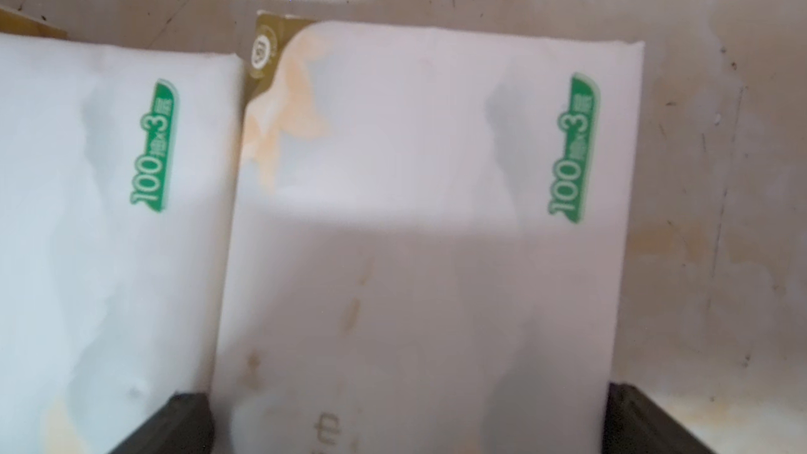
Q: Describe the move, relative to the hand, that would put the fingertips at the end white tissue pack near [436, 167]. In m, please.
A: 0.01 metres to the right / 0.05 metres up / 0.02 metres forward
